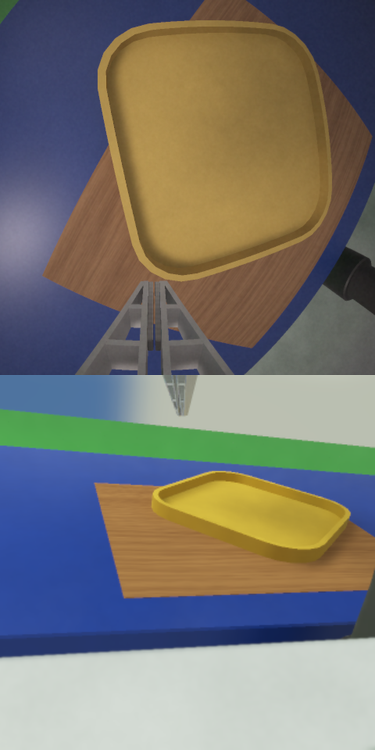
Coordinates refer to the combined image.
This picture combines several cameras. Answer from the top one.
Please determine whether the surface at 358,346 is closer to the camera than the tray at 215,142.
No

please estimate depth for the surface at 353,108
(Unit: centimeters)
Approximately 29.8cm.

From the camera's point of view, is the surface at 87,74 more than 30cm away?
No

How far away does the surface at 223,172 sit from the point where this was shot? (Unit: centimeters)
Looks like 24.8cm.

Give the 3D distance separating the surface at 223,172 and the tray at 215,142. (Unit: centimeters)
Somewhere around 3.2cm.

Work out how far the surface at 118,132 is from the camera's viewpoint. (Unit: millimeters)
212mm or so.

